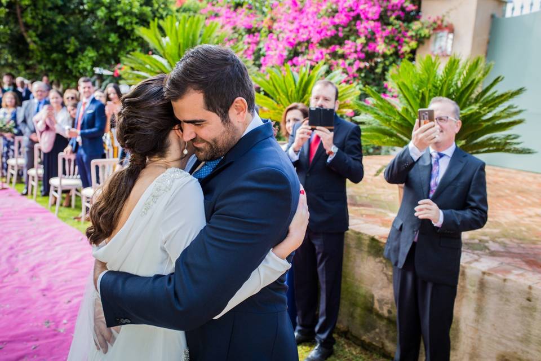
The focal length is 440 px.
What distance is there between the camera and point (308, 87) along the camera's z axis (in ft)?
19.9

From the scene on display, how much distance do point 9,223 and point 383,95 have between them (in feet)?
20.3

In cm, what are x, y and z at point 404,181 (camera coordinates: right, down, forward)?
(102, 1, 336)

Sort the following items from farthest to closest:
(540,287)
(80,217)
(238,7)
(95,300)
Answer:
(238,7)
(80,217)
(540,287)
(95,300)

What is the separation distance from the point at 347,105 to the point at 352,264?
268 centimetres

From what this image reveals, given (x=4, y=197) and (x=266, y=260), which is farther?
(x=4, y=197)

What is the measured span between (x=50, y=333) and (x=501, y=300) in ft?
12.3

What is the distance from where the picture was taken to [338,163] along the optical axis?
372 centimetres

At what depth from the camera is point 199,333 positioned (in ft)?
5.43

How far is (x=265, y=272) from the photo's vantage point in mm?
1541

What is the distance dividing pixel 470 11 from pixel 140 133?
31.1ft

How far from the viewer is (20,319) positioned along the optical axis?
4.23m

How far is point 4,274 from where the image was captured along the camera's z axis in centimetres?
525

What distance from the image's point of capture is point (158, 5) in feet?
43.1

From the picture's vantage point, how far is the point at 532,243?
176 inches

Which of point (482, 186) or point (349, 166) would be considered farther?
point (349, 166)

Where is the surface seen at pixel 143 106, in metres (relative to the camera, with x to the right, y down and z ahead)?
(-0.49, -0.28, 1.71)

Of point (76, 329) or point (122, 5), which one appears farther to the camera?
point (122, 5)

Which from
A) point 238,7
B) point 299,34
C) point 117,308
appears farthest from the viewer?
point 238,7

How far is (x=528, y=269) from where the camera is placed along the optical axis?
349 centimetres

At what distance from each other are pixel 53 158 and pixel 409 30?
8.07 m

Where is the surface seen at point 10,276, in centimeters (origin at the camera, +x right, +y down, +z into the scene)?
(-306, 113, 521)

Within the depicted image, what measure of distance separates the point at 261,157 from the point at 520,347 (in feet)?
8.21
